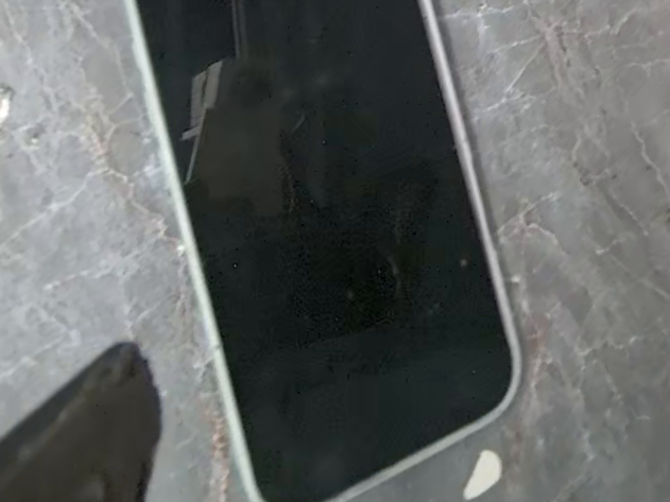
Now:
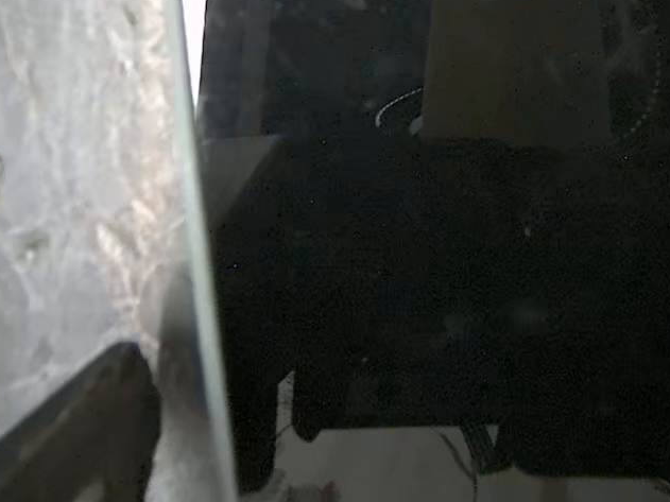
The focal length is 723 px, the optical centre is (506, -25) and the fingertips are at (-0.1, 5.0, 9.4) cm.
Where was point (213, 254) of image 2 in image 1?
[166, 119]
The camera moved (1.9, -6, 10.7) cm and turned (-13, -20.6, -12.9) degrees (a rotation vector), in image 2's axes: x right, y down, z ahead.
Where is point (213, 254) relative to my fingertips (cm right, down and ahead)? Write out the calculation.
Match in image 1: (166, 119)
Lens distortion: small
Corrected for the turn = (166, 119) rotated by (13, 20.6, 12.9) degrees = (446, -96)
Parallax in y = -96 - 254 = -350 px
Pixels from centre = -96 - (-25) = -71 px
Depth = (focal length · move down - pixels from centre · move ahead) / parallax = (723 · (-6) - (-71) · 10.7) / (-350) = (-4338 - (-759.7)) / (-350) = -3578.3 / (-350) = 10.2 cm
Right of the camera ≈ -4.2 cm
Down from the camera ≈ 3.7 cm
Offset = (right, down, depth) - fingertips = (-4.2, 3.7, 10.2) - (-0.1, 5.0, 9.4) = (-4.1, -1.3, 0.8) cm
Between the fingers? maybe
